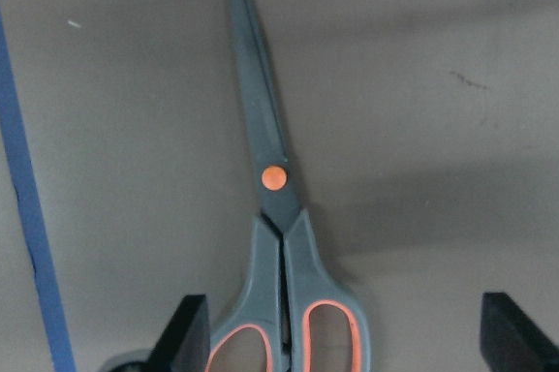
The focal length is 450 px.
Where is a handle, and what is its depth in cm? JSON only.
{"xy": [311, 288], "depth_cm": 18.7}
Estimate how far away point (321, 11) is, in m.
0.181
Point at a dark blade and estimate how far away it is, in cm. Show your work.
Position in the image: (279, 204)
Edges: (244, 106), (275, 99)
Size in the image = √((275 − 244)² + (106 − 99)²) = 32 px
True size ≈ 1.3 cm
Distance = focal length × true size / size in the image = 450 × 1.3 / 32 = 18.3 cm
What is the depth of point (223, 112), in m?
0.186
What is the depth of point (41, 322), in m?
0.197
